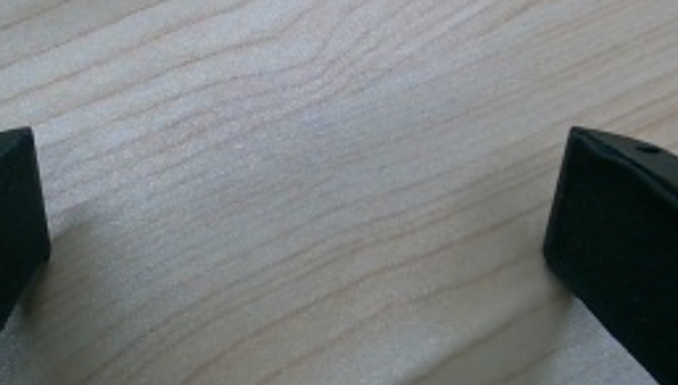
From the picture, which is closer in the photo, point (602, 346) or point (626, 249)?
point (626, 249)

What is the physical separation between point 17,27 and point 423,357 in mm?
101

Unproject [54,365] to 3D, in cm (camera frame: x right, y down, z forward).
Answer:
(-4.6, 2.8, 8.8)

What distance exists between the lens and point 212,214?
10.1cm

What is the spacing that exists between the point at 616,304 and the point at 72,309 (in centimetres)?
8.2

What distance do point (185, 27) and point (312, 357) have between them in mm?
69

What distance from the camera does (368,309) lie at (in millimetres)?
99

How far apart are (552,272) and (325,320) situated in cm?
4.1

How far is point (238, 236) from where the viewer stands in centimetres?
10.0

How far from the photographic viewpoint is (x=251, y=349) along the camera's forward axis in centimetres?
9.4

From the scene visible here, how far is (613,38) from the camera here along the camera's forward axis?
0.126 m

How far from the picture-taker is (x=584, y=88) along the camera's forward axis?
12.0 cm

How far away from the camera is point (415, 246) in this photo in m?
0.104

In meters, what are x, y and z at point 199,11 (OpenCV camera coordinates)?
(-0.029, -0.038, 0.115)

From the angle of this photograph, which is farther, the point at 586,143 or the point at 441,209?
the point at 441,209

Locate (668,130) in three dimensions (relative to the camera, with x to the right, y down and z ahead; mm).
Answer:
(63, -12, 119)

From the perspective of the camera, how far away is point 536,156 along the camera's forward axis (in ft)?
0.372

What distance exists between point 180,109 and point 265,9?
2.9 centimetres

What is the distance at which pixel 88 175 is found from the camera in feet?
0.328
